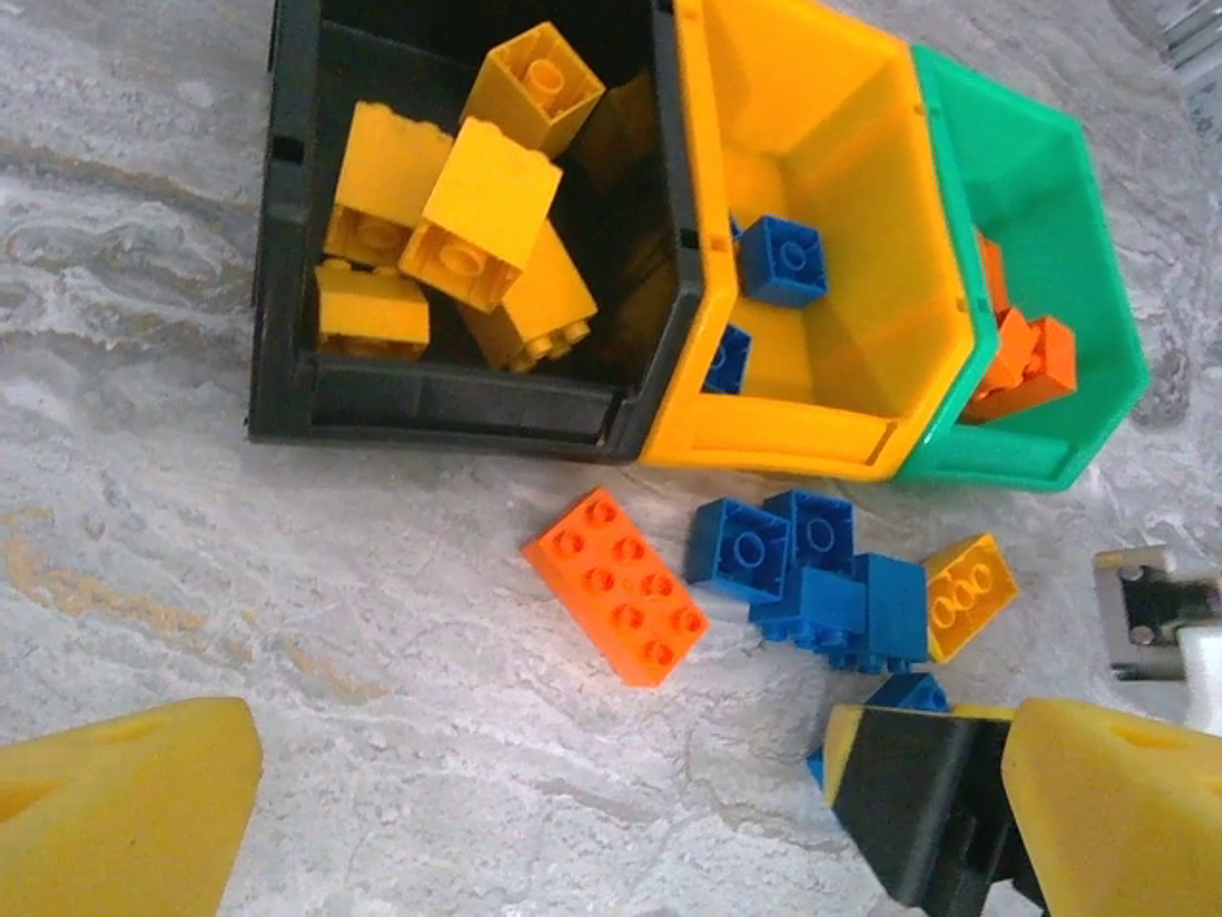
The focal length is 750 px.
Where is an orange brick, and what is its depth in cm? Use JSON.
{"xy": [615, 583], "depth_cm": 24.7}
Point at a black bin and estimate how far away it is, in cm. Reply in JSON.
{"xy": [440, 405], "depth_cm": 22.0}
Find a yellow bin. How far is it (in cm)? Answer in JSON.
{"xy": [764, 444], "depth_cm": 27.4}
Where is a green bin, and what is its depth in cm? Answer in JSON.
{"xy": [1041, 211], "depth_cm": 37.6}
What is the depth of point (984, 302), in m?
0.289
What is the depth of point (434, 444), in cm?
22.5
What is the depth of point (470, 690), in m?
0.239
